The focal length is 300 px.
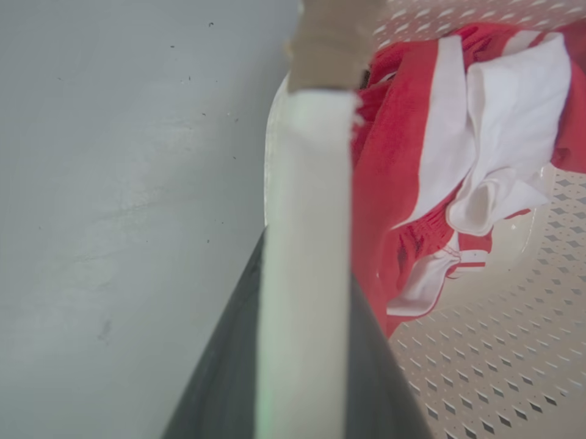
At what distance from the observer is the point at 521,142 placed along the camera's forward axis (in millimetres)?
154

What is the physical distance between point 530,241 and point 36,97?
40.6cm

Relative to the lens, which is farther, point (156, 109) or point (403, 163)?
point (156, 109)

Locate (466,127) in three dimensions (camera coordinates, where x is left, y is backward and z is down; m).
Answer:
(-0.086, -0.141, -0.046)

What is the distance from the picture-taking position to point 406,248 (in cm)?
18.1

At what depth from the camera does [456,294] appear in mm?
276

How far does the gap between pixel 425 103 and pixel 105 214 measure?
0.204 meters

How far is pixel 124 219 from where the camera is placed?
20.5cm

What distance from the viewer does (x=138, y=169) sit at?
0.655 ft

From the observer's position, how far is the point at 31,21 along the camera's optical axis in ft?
0.547

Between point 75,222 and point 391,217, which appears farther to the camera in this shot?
point 75,222

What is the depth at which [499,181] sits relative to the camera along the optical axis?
16.4cm

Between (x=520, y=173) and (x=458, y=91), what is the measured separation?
0.249 ft

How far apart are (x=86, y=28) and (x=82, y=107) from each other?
0.046m

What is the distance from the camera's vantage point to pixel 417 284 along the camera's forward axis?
189 mm

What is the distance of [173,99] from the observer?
19.2 cm

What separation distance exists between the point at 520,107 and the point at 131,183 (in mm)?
233

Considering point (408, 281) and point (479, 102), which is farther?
point (408, 281)

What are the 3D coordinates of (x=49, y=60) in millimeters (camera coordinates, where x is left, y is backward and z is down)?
(146, -174, -95)

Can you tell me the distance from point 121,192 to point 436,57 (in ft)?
0.664

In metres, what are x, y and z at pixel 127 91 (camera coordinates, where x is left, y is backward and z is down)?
(0.103, -0.186, -0.080)
